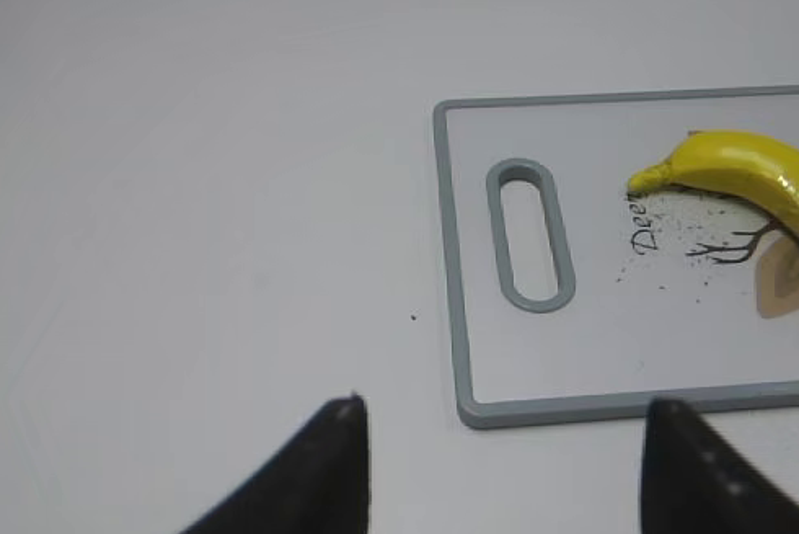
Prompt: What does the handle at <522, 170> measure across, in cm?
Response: It measures about 4.0 centimetres.

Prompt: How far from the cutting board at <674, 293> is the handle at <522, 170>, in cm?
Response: About 12.1 centimetres apart.

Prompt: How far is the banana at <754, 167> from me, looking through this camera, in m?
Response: Approximately 0.448 metres.

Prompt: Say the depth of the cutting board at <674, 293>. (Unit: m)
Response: 0.426 metres or so.

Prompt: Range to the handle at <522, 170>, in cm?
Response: I'd estimate 48.6 centimetres.

